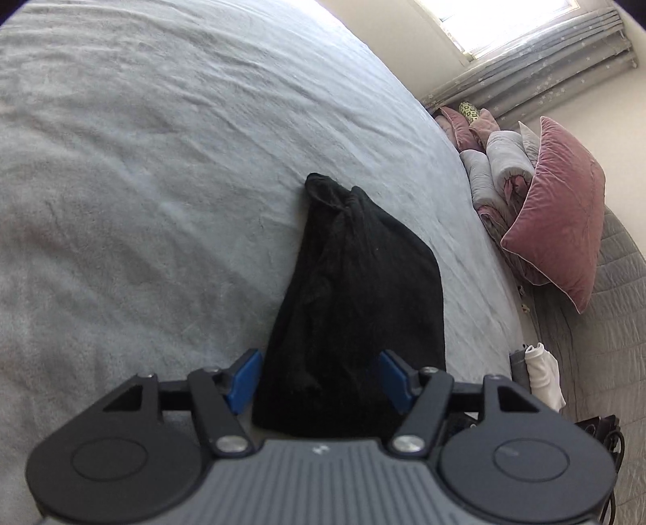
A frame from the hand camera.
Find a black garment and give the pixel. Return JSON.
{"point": [355, 291]}
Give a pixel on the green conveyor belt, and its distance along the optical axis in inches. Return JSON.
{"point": null, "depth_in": null}
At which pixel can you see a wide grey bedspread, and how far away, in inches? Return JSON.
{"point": [161, 181], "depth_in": 5.6}
